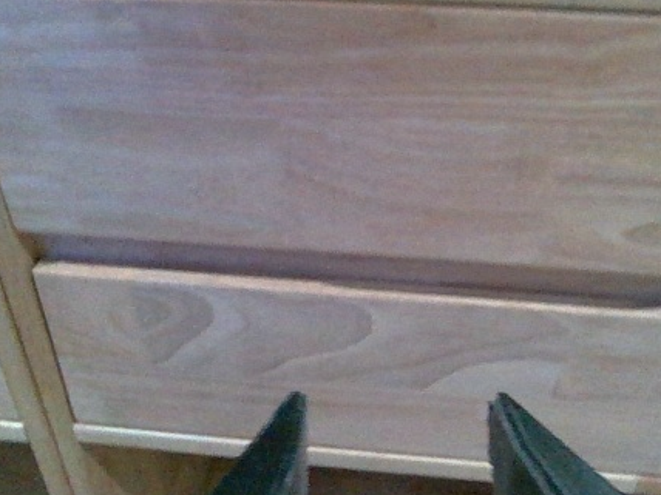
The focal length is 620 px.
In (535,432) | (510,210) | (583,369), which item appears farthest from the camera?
(583,369)

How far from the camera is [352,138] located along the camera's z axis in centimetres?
30.8

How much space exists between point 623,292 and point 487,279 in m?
0.078

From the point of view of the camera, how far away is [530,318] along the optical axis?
357 millimetres

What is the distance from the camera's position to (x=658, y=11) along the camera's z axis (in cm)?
26.2

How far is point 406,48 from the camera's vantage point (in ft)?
0.925

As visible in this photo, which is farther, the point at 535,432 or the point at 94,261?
the point at 94,261

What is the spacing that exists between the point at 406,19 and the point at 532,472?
0.237 m

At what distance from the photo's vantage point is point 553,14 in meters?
0.266

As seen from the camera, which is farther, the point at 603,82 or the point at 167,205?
the point at 167,205

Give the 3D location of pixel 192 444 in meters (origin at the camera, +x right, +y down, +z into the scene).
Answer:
(-0.101, 0.145, 0.447)

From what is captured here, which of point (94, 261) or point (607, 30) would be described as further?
point (94, 261)

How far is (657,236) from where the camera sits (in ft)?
1.039

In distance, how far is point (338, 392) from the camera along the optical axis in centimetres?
40.3

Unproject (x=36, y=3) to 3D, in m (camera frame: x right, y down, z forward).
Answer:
(-0.137, -0.113, 0.292)

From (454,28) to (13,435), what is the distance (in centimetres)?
42.4

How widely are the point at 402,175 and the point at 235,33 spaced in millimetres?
105

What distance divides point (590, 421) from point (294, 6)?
311 millimetres

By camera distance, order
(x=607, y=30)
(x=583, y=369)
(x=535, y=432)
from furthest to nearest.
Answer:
(x=583, y=369)
(x=607, y=30)
(x=535, y=432)

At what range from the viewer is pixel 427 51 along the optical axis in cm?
28.1

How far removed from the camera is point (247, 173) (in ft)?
1.068

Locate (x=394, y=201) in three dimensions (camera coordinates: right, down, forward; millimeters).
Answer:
(34, -24, 324)

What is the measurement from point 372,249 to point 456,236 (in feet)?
0.150
